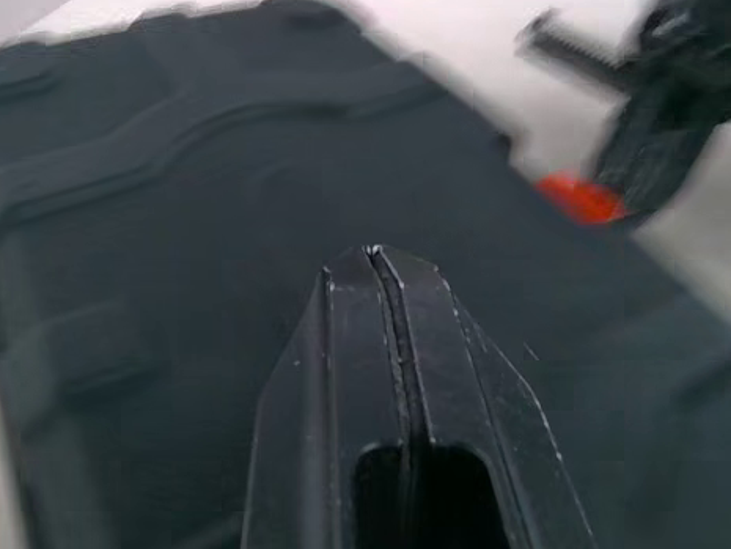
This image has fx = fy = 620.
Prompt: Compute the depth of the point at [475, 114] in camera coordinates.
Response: 17.0 cm or so.

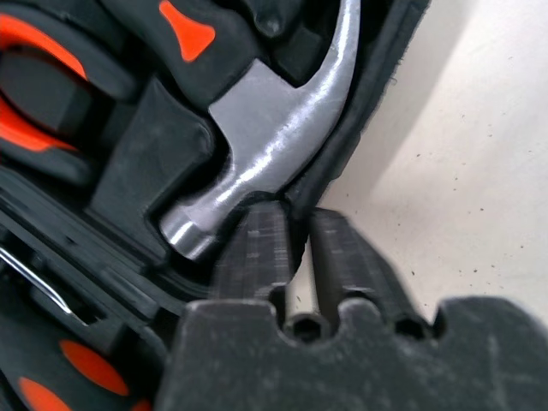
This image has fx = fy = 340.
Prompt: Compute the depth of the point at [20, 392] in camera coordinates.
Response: 12.1 cm or so.

